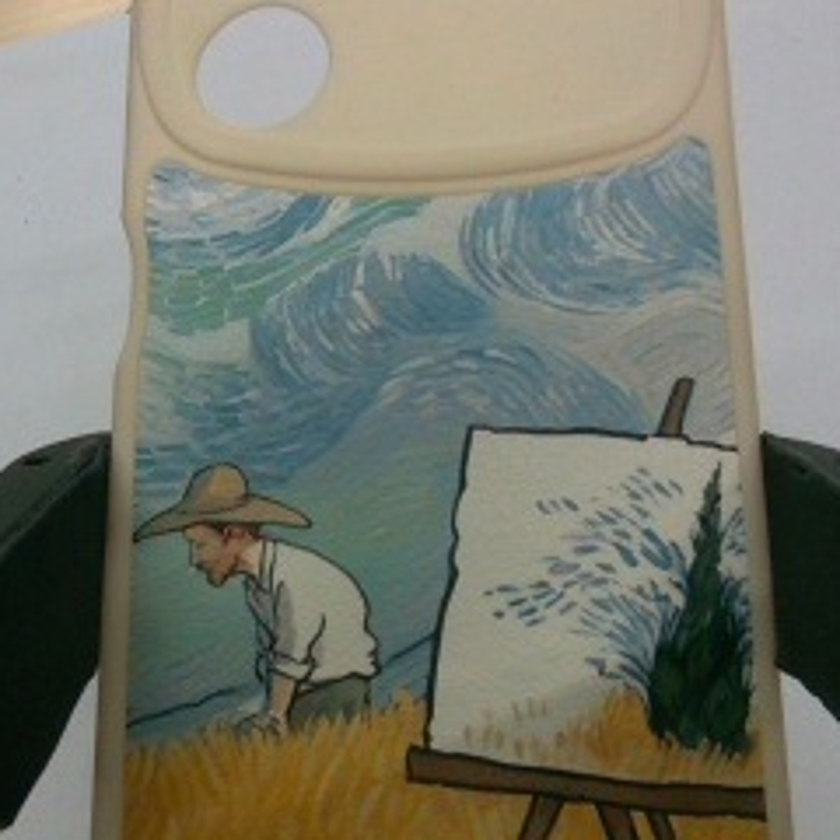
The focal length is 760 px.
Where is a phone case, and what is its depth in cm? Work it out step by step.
Pixel: (435, 631)
Endpoints: (117, 420), (754, 420)
Size in the image = 754 − 117 = 637 px
Real size ≈ 6.9 cm
Depth = focal length × real size ÷ size in the image = 760 × 6.9 ÷ 637 = 8.2 cm
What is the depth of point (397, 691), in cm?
7.5
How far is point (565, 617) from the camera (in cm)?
7.7
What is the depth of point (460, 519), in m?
0.079
